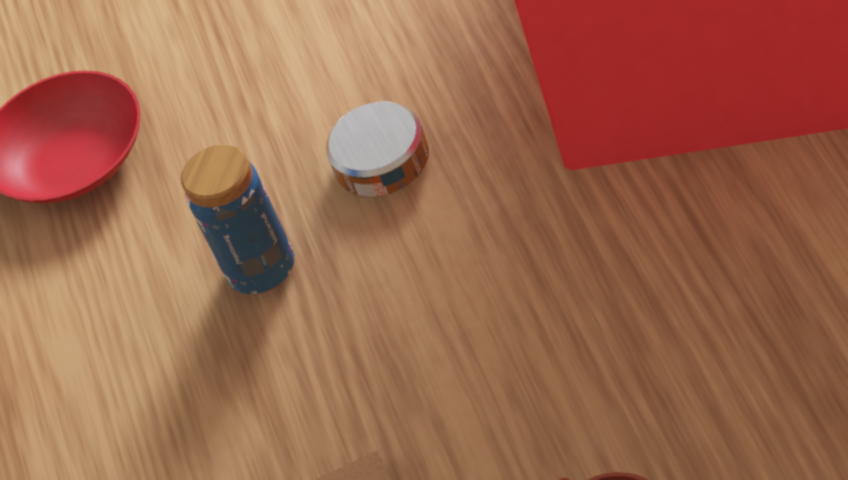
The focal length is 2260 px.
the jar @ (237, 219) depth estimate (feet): 6.0
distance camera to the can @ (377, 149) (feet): 6.3
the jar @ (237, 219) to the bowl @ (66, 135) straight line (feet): 1.0
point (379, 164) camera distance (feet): 6.3
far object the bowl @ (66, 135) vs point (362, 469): bowl @ (66, 135)
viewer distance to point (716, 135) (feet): 6.1
